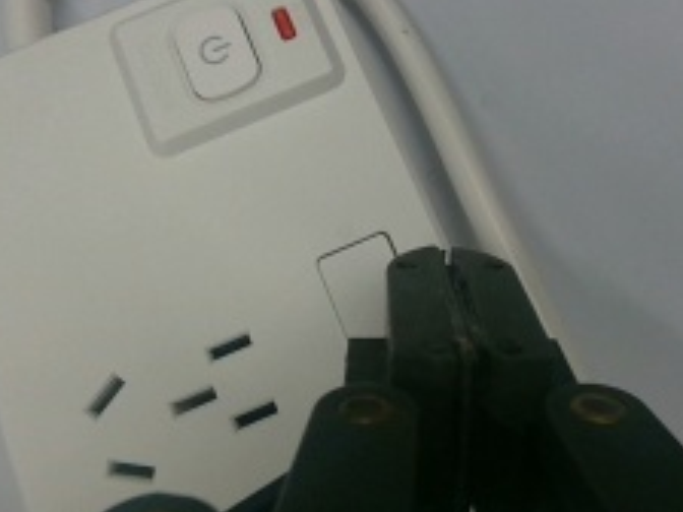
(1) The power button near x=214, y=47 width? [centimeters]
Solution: Approximately 1.3 cm.
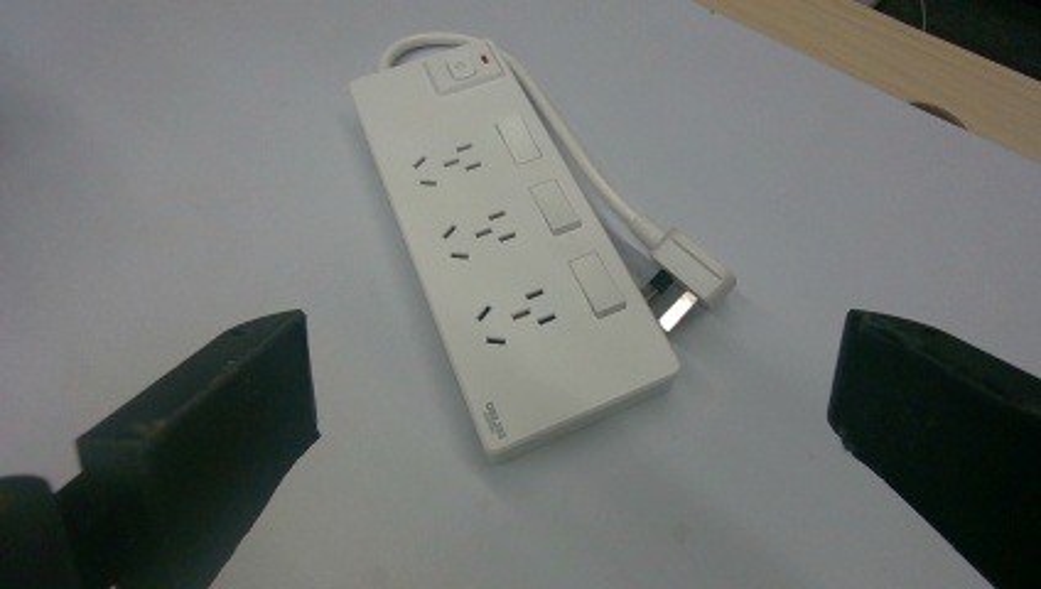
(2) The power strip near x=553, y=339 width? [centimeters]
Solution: Approximately 8.4 cm.
